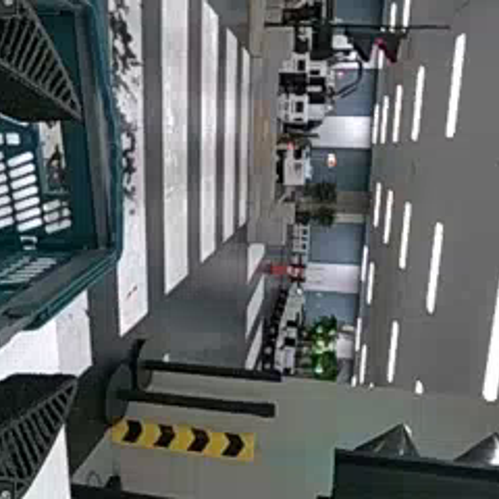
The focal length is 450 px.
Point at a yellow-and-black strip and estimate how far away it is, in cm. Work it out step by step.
Location: (136, 433)
Opposite edges: (113, 429), (253, 449)
Size in the image = √((253 - 113)² + (449 - 429)²) = 141 px
Physical size ≈ 78.0 cm
Depth = focal length × physical size / size in the image = 450 × 78.0 / 141 = 248.9 cm
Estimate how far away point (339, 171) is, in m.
13.059
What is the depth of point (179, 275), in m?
3.514
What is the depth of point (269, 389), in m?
3.028
